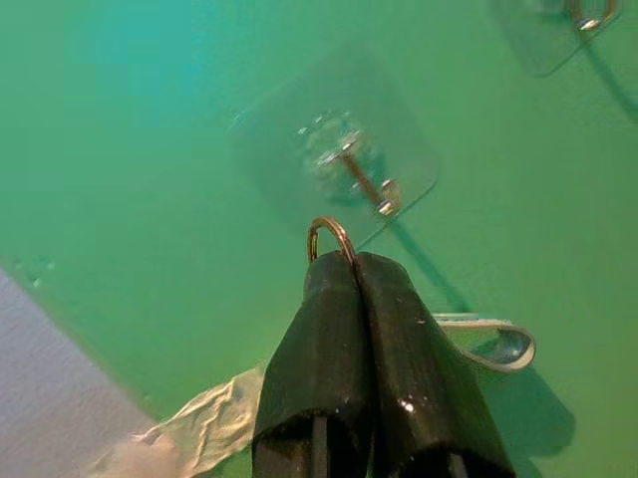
The surface at (159, 50) is how far from the camera? 12.9 centimeters.
Give me the direct distance from the surface at (74, 126) to the surface at (117, 462). 11.5 centimeters.
Tell me the distance between the surface at (73, 358) and the surface at (160, 50). 10.6 centimeters.
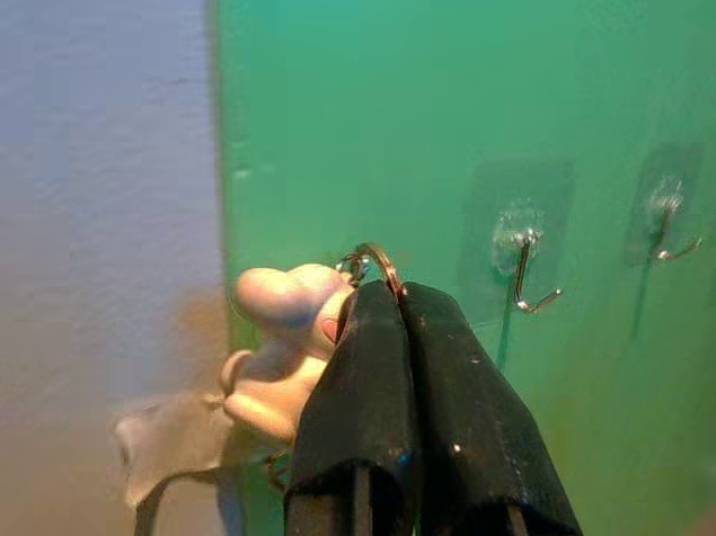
The cream figure charm at (281, 337) is how far from the camera? 11.6 centimeters.
Give me the direct distance from the cream figure charm at (281, 337) to the surface at (367, 166). 5.4 centimeters.
Tell me the distance between the surface at (213, 479) and the surface at (342, 24). 14.0 centimeters.
